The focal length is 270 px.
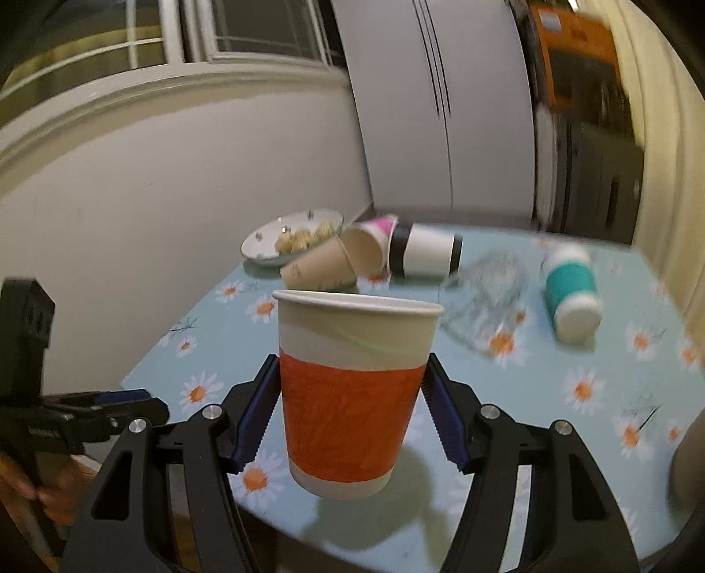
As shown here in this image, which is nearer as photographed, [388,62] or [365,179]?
[388,62]

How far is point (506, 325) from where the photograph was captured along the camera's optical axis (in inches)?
10.39

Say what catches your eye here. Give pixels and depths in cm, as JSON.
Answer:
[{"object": "orange-banded paper cup", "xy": [352, 388], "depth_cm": 8.9}, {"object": "table", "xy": [543, 393], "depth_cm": 18.7}, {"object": "teal-banded cup", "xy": [571, 293], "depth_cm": 20.7}]

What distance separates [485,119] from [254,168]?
3.940 ft

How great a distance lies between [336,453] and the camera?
0.314ft

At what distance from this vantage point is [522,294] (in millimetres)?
297

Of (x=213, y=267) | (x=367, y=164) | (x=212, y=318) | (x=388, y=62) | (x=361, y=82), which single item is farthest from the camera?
(x=367, y=164)

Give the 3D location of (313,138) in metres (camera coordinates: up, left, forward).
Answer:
(0.713, 0.164, 1.102)

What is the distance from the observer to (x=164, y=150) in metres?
0.515

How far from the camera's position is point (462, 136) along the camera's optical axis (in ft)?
3.987

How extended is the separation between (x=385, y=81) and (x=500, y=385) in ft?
5.243

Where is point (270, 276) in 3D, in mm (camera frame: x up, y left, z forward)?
(28, 135, 452)

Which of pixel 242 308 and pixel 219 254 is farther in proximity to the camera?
pixel 219 254

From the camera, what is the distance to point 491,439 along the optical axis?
6.3 cm

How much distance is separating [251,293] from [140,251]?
0.389m

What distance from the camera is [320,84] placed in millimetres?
1054

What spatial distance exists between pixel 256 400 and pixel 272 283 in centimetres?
35.9

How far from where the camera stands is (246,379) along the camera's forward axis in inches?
10.83
